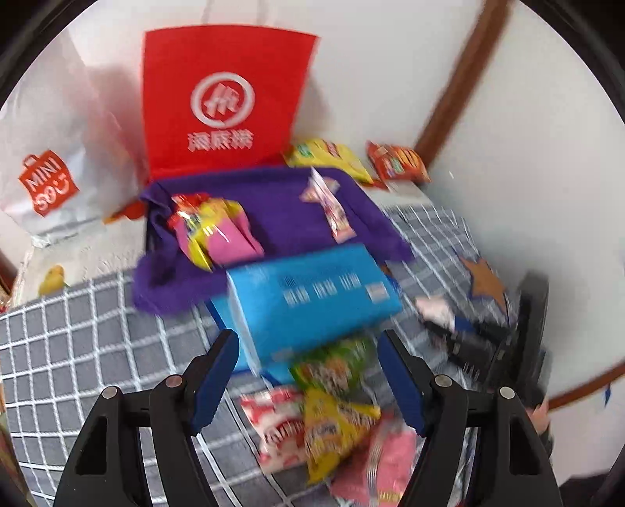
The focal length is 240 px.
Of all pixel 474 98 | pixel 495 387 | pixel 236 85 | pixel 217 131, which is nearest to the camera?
pixel 495 387

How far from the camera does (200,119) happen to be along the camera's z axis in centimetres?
26.0

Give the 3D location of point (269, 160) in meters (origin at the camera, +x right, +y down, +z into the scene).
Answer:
(-0.065, -0.182, 0.365)

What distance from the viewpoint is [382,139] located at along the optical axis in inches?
21.85

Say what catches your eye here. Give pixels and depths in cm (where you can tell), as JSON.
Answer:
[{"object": "blue tissue pack", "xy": [313, 300], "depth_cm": 20.7}, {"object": "purple towel", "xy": [281, 211], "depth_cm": 35.6}, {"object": "slim pink packet", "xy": [332, 207], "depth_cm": 34.7}, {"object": "grey checked cloth", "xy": [78, 343]}, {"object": "red paper bag", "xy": [223, 101], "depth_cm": 25.3}, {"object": "pink-and-yellow packet", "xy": [219, 234], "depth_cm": 22.6}]

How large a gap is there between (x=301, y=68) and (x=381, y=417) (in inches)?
16.61

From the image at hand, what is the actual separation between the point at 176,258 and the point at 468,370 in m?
0.342

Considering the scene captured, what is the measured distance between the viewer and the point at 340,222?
347 millimetres

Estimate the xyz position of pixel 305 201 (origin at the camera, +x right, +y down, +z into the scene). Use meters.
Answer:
(-0.005, -0.113, 0.379)

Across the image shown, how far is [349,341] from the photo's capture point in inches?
8.09

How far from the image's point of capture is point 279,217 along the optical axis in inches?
13.59

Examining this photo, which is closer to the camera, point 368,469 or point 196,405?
point 196,405

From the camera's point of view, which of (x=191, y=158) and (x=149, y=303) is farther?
(x=191, y=158)

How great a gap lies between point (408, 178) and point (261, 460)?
64.4 centimetres

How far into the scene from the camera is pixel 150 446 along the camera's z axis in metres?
0.135

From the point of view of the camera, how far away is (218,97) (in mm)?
244

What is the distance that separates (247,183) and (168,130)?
0.516ft

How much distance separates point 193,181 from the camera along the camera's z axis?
320mm
